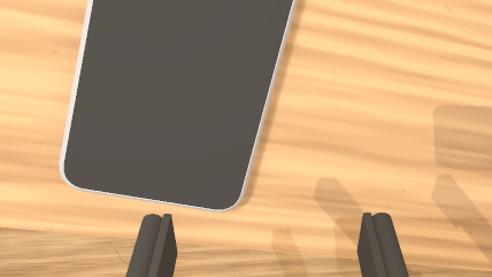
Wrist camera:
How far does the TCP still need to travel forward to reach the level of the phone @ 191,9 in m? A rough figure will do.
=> 0.09 m more.
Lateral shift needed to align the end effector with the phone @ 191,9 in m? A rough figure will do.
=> 0.03 m to the left, more or less.
